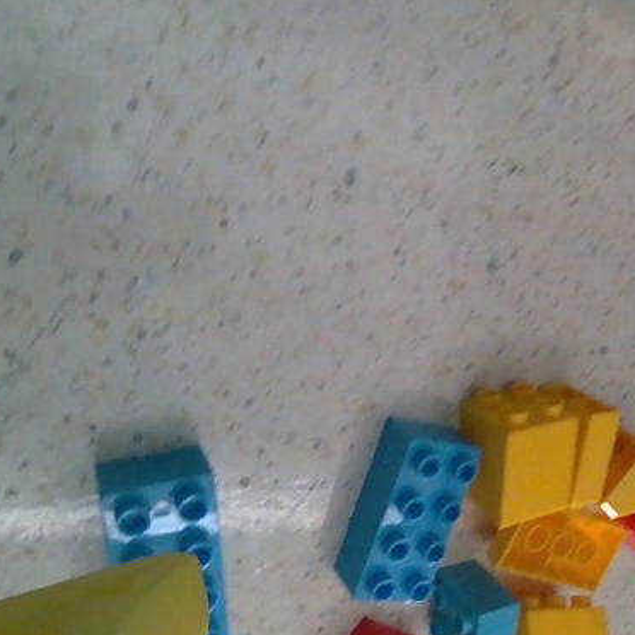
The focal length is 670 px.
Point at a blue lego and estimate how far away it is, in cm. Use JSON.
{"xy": [422, 471], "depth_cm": 22.9}
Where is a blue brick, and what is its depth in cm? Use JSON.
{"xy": [475, 611], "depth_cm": 25.2}
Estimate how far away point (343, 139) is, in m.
0.202
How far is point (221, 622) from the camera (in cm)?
20.8
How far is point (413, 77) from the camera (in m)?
0.206
